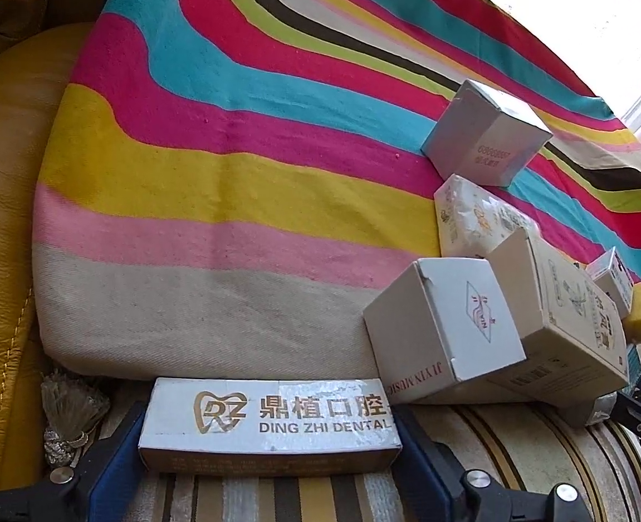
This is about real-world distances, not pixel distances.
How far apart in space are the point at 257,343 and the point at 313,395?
0.027 metres

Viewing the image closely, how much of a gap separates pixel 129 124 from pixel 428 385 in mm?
165

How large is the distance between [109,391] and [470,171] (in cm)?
23.3

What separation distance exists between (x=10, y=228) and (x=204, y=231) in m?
0.081

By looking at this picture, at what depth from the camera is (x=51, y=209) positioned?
99 millimetres

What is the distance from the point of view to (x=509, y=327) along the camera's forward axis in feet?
0.346

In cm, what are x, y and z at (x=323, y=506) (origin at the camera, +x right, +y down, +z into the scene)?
(0.3, 7.0, 8.1)

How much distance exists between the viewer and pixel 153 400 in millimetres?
91

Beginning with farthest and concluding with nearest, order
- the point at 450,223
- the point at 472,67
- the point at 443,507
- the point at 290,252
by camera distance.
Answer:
the point at 472,67
the point at 450,223
the point at 290,252
the point at 443,507

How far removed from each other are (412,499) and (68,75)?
0.812 ft

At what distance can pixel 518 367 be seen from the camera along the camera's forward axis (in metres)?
0.126

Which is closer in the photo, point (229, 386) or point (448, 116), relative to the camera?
point (229, 386)

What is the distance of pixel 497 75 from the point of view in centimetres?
49.9

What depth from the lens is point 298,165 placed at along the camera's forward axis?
17.2cm

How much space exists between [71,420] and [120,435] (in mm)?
33

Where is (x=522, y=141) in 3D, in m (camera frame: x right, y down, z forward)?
(0.140, -0.086, 0.197)

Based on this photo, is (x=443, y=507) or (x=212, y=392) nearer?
(x=443, y=507)

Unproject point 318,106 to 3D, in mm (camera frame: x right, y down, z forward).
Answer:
(2, -102, 212)

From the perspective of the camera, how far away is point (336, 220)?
6.25 inches

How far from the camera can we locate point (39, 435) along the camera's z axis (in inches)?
3.17

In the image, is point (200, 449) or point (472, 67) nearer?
point (200, 449)

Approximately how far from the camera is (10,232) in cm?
9.2

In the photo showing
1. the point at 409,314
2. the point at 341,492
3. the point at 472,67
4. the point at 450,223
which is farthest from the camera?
the point at 472,67
